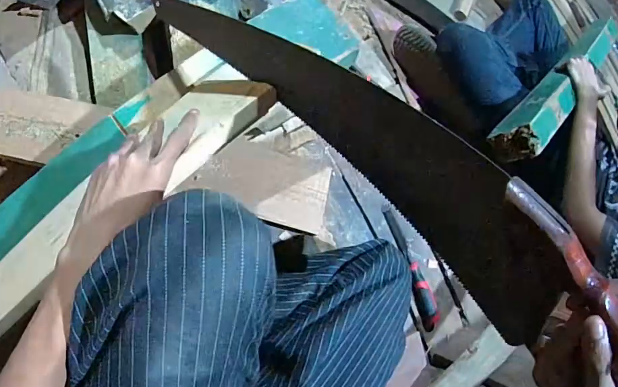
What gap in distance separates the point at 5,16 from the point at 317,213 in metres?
0.689

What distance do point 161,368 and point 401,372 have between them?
19.86 inches

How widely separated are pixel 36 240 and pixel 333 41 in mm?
412

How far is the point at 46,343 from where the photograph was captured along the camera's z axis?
25.7cm

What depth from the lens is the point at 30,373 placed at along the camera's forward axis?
242 mm

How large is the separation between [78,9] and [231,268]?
0.690 metres

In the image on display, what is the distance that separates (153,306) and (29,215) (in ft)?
0.927

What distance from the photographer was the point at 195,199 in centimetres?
27.5

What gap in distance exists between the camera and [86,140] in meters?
0.421

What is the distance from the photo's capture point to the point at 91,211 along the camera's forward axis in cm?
30.1

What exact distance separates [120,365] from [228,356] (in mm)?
79

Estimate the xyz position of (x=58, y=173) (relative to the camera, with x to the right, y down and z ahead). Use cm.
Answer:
(-28.1, -3.0, 41.2)

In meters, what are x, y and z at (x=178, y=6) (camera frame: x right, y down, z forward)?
(-0.127, -0.208, 0.405)

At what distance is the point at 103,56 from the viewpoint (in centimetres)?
59.0

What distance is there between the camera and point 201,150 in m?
0.358

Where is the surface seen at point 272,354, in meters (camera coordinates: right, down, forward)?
(-0.040, 0.201, 0.494)

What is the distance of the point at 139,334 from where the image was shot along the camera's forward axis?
0.796 ft

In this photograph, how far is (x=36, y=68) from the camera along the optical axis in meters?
0.608
